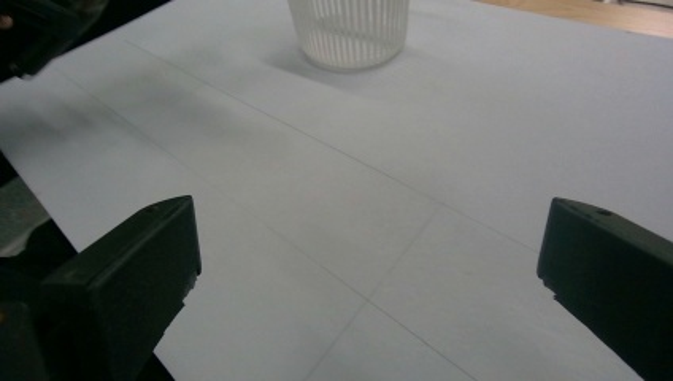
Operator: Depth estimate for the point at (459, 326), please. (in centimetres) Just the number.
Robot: 20.4
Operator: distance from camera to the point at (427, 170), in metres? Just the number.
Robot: 0.279
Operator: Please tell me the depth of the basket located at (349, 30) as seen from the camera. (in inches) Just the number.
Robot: 13.2
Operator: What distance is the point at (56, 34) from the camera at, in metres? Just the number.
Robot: 0.284
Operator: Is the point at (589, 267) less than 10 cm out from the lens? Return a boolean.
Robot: True
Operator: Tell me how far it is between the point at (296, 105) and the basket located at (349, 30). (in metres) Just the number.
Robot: 0.089
